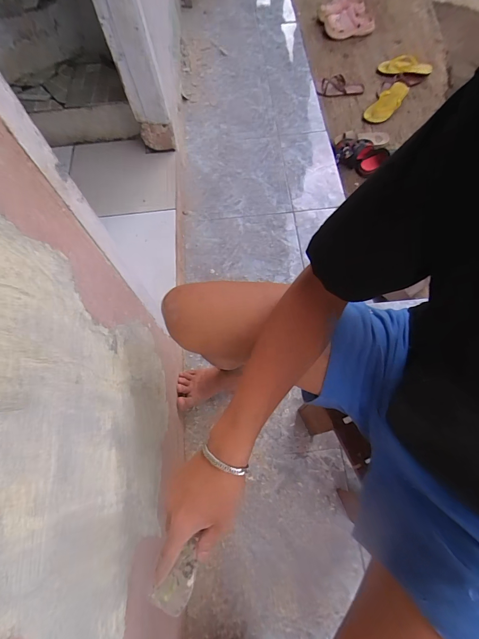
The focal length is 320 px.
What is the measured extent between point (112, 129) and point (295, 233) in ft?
2.689

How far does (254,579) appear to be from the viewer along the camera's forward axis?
28.68 inches

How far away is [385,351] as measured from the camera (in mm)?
461

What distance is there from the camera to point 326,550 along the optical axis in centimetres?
73.9

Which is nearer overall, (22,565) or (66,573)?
(22,565)

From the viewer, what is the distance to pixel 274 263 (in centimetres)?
108.3

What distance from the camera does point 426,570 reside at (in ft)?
1.161

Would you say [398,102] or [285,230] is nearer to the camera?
[285,230]

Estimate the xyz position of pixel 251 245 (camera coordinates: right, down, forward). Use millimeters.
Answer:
(44, -260, 1116)

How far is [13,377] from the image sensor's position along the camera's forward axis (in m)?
0.255

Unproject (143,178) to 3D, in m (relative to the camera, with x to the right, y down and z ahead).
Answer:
(-0.413, -0.604, 1.351)

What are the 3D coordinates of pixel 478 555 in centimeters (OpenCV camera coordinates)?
(27.0, 26.5, 35.5)

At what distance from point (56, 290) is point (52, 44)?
4.427ft

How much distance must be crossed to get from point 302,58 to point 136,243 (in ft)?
4.455

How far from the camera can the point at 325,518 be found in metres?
0.767

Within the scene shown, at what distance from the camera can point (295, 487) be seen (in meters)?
0.798

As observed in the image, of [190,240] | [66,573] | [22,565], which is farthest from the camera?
[190,240]

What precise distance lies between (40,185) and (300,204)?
3.322 ft

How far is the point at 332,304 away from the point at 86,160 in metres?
1.274

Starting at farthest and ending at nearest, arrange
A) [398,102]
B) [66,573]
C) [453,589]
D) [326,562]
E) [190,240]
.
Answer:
1. [398,102]
2. [190,240]
3. [326,562]
4. [453,589]
5. [66,573]

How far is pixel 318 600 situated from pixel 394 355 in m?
0.637

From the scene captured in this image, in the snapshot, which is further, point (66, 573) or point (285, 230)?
point (285, 230)

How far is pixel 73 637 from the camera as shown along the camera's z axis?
30.1cm
